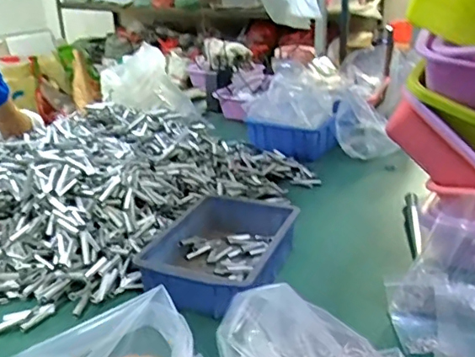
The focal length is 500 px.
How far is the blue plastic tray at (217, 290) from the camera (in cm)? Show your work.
Edge pixels: (176, 306), (298, 207)
Real size: about 24.3 cm
Size in pixels = sqrt((298 - 176)^2 + (306 - 207)^2) = 157 px
Depth = focal length * real size / size in pixels = 500 * 24.3 / 157 = 77.4 cm
